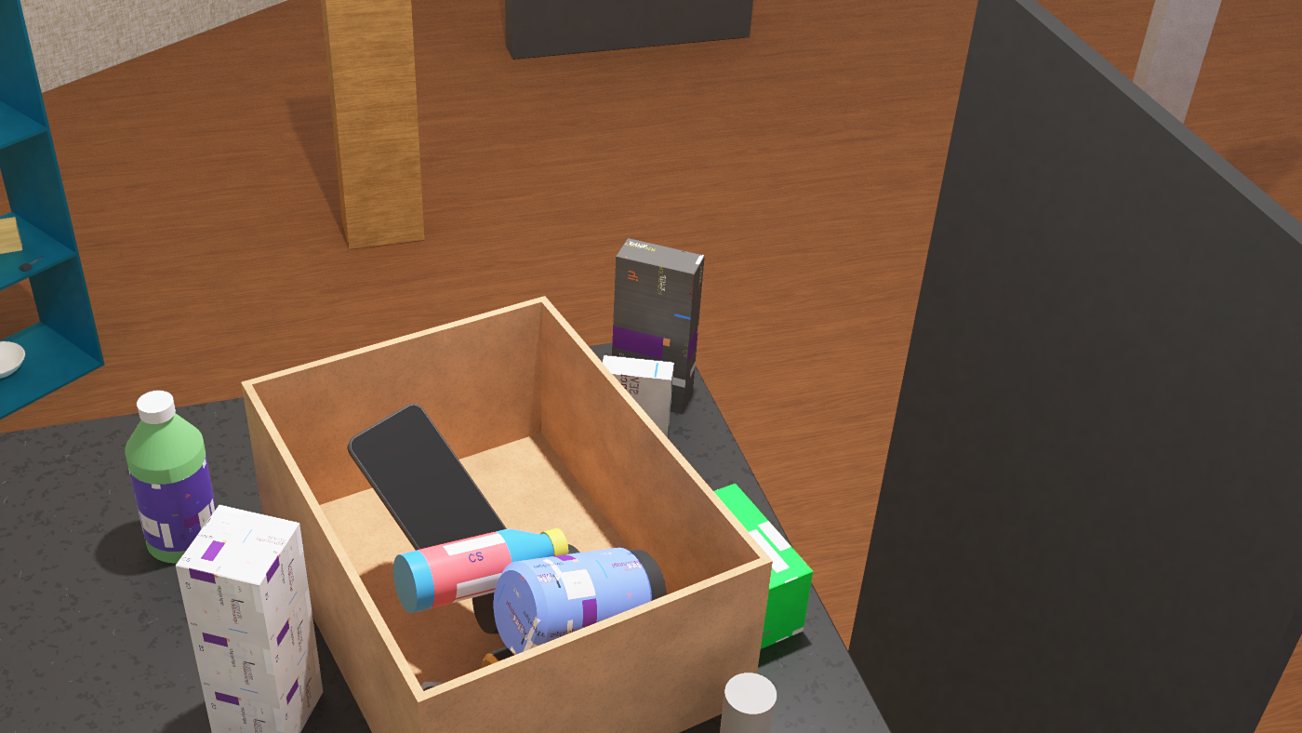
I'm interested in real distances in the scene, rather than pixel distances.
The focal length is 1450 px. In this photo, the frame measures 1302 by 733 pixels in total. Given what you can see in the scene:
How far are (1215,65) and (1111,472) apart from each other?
3.07 m

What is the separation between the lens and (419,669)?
125.3cm

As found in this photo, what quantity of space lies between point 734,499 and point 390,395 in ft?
1.11

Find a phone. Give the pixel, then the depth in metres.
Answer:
(421, 480), 1.236 metres

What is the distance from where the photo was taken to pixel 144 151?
3444 mm

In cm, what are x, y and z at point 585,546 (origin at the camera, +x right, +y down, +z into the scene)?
(-6.2, 17.1, 138.0)

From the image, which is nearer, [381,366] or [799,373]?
[381,366]

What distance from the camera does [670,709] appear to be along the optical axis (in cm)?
119.0

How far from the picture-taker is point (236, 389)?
2.77 metres

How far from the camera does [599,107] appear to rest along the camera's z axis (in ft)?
12.22

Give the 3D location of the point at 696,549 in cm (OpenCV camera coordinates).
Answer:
(3.9, 15.7, 124.8)

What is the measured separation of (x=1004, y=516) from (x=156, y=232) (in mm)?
2189

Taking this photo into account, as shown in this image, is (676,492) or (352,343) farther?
(352,343)

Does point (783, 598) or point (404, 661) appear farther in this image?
point (783, 598)

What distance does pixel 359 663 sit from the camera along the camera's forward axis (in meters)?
1.17

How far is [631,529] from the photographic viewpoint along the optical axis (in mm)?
1363

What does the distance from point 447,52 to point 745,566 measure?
3.03 m

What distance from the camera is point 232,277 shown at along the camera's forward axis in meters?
3.06
